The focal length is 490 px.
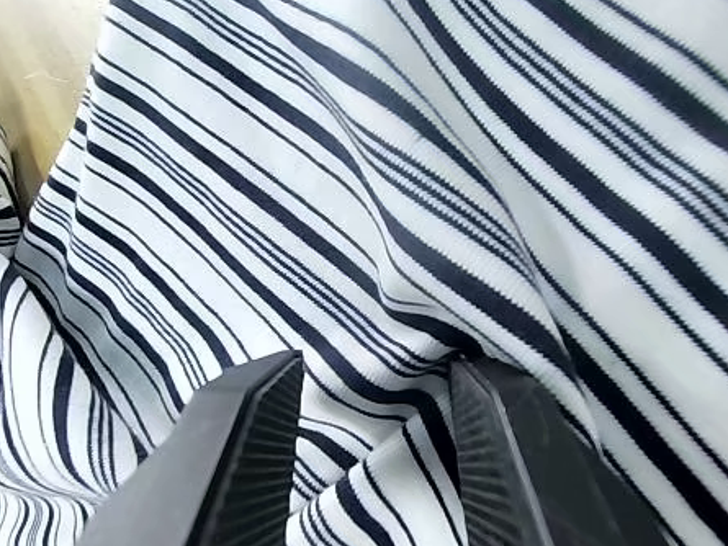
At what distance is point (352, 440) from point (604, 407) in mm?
53

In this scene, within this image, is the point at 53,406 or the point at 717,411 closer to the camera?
the point at 717,411

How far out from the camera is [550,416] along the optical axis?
65 millimetres

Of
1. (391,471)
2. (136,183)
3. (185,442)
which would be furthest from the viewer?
(136,183)

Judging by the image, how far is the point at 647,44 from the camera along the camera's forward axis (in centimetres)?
8.0

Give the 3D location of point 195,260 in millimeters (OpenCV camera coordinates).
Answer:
(-45, -3, 136)

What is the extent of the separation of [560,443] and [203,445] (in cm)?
4.7

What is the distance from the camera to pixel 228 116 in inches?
5.09

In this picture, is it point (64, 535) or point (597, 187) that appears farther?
point (64, 535)

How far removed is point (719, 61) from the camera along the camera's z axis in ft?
0.247

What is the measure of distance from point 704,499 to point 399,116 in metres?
0.085

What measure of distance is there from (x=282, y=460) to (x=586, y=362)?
0.055m

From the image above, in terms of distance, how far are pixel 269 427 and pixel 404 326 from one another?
0.035 m

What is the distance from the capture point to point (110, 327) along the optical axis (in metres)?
0.155

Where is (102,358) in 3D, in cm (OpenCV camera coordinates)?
(-8.1, 2.7, 15.7)

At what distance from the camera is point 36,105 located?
193mm

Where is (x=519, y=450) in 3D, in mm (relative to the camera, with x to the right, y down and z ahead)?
(20, 23, 61)

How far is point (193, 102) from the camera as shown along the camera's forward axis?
13.4cm

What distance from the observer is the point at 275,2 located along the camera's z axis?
118 mm

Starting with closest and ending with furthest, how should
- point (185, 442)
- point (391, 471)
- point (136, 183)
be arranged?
point (185, 442) < point (391, 471) < point (136, 183)

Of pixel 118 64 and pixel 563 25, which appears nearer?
pixel 563 25

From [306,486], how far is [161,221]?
0.081 m

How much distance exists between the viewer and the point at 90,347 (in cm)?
15.8
